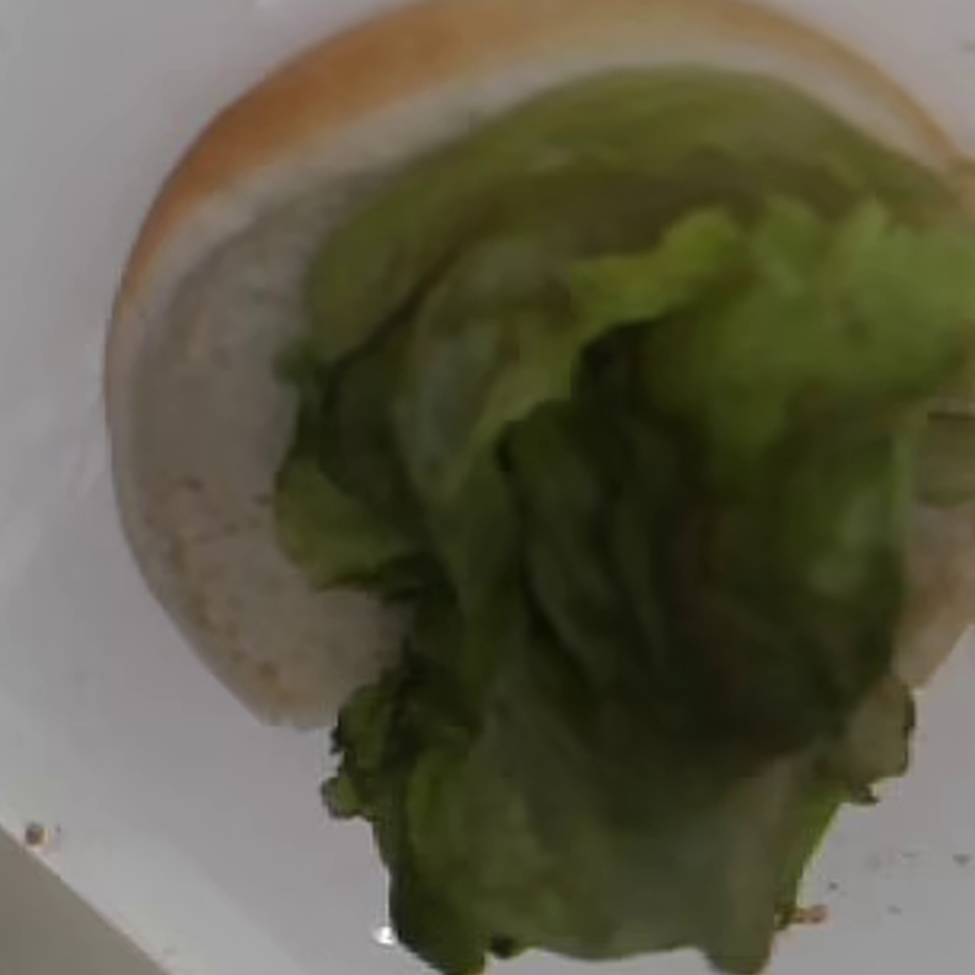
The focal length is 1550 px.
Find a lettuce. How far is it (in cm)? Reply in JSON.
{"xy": [642, 358], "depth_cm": 11.6}
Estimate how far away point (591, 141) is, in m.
0.13
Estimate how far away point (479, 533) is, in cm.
12.0
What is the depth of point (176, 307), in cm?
15.0
